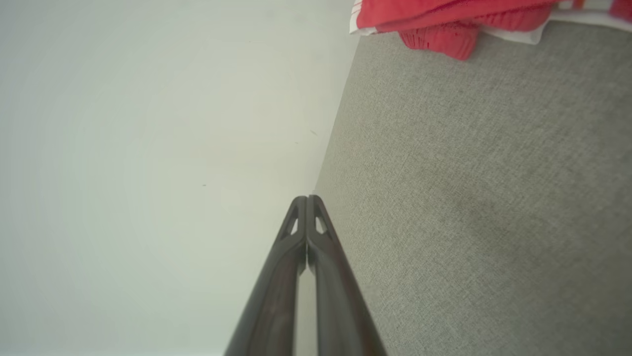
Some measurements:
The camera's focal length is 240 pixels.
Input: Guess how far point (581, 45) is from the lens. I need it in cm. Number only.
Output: 10.0
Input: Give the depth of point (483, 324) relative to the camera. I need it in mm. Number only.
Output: 134
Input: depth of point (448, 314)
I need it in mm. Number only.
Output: 155
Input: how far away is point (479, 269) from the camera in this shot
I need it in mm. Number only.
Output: 139
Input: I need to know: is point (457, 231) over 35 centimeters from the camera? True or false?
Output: false
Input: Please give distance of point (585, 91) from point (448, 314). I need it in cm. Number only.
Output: 14.0
